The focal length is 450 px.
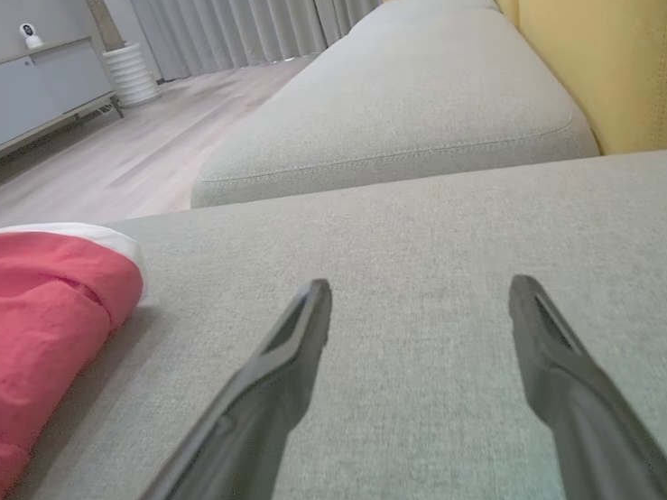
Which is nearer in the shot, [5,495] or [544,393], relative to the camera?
[544,393]

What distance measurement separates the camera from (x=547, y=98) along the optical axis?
0.551m

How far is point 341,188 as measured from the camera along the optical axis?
56.9cm

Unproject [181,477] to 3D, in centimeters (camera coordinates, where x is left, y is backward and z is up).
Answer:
(2.1, -6.5, -3.2)

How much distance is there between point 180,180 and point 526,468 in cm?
173.8

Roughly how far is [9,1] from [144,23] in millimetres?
1194

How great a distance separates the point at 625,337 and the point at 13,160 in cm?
322.9

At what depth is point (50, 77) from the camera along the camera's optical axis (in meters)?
2.619

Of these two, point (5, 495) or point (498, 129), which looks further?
point (498, 129)

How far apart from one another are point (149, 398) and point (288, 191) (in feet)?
1.295

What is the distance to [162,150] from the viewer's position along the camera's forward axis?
2166 millimetres

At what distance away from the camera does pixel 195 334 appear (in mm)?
254

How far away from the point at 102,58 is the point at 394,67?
2898mm

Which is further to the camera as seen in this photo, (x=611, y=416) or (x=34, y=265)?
(x=34, y=265)

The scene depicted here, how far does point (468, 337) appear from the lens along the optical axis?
19.2 centimetres

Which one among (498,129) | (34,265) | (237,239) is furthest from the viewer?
(498,129)

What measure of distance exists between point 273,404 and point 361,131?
1.771ft

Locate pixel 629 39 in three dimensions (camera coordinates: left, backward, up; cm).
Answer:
(-30.5, -41.7, 22.2)

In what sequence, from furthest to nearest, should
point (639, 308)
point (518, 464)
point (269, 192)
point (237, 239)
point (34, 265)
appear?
point (269, 192) > point (237, 239) > point (34, 265) > point (639, 308) > point (518, 464)

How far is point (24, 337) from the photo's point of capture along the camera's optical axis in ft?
0.715

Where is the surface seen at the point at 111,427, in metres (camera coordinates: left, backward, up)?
(0.098, -0.216, -0.080)

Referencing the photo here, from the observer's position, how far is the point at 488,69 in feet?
2.234

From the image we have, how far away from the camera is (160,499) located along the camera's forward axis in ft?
0.206
